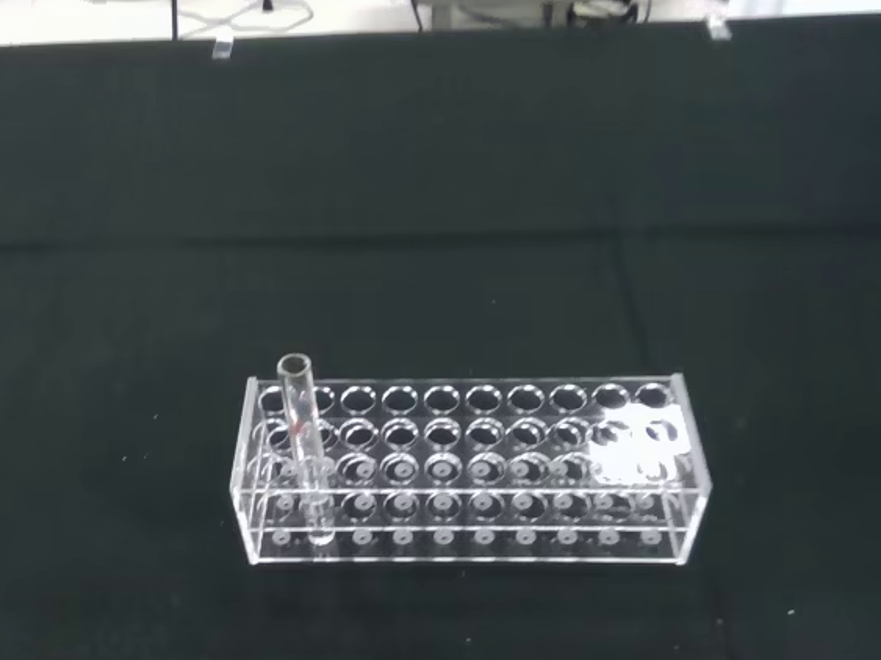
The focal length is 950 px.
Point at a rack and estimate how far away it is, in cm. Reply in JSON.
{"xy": [509, 532], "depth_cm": 55.7}
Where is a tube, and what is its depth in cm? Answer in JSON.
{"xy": [301, 451], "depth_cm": 49.2}
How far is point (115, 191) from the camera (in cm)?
81.0
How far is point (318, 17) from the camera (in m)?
2.408
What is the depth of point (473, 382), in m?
0.553
